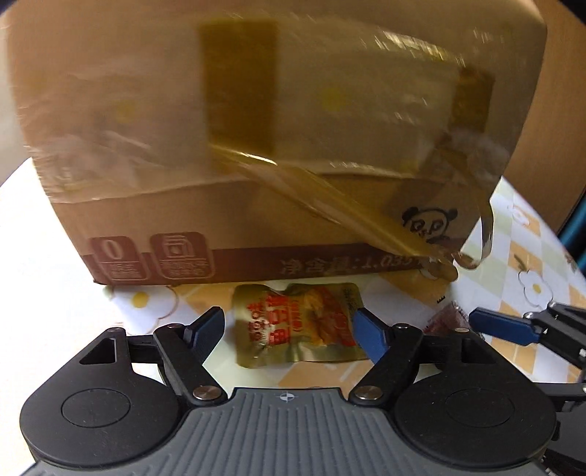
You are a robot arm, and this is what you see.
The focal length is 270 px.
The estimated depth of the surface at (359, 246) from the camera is 17.2 cm.
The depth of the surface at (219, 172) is 12.1 cm.
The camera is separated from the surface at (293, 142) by 11.4 cm.
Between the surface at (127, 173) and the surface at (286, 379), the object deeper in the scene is the surface at (286, 379).
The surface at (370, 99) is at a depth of 10.0 cm.
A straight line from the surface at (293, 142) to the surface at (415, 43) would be 7.1 cm long.
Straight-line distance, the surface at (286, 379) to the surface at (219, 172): 12.0 cm.
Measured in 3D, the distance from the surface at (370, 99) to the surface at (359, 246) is 9.5 cm.
